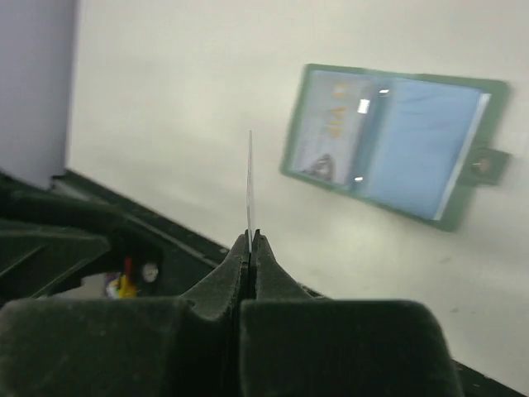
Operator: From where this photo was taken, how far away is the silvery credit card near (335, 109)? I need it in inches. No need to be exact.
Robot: Somewhere near 11 in.
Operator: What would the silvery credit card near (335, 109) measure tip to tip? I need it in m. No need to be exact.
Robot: Roughly 0.09 m at its longest.
